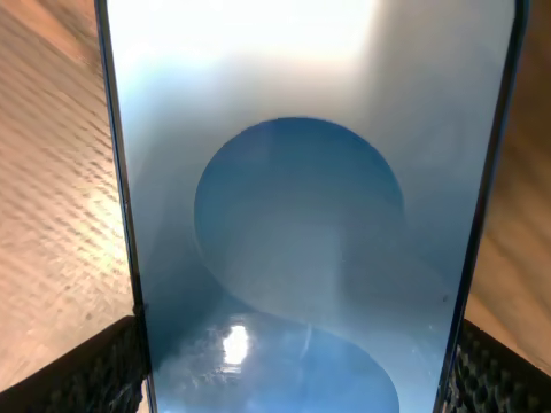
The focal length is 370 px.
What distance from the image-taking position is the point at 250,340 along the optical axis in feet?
0.302

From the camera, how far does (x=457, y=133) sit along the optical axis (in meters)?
0.073

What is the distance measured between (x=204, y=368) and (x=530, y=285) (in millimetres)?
115

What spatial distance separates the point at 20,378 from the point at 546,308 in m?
0.200

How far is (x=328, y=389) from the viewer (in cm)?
9.3

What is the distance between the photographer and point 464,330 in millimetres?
82

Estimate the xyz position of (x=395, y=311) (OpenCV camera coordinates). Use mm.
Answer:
(28, 24, 85)

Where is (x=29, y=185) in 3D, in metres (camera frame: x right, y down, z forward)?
(-0.076, -0.007, 0.119)

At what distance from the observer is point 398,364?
3.50 inches

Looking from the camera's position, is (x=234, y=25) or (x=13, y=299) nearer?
(x=234, y=25)

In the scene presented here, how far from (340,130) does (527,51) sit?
2.76 inches

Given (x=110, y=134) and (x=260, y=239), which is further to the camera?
(x=110, y=134)

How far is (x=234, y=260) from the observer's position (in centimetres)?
8.6

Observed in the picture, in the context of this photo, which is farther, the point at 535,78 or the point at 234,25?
the point at 535,78

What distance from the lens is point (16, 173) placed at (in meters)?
0.118

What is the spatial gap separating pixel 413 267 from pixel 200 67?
0.062m

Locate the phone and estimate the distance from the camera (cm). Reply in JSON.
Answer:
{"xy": [308, 218], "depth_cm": 8.2}

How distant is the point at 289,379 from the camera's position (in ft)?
0.307
